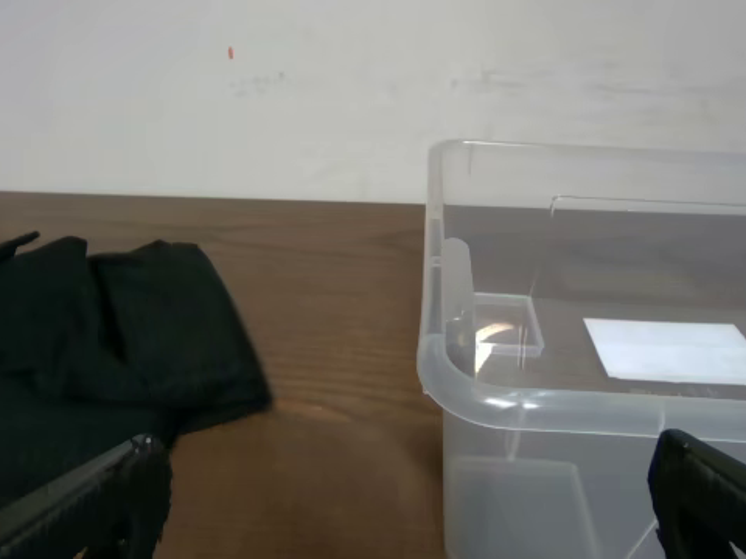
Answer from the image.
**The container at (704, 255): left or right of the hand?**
right

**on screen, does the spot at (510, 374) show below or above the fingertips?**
above

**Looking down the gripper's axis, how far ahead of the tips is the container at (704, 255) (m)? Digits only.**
0.299

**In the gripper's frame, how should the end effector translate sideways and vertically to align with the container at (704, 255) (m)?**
0.244 to the right and 0.086 down

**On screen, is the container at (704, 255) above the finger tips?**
yes

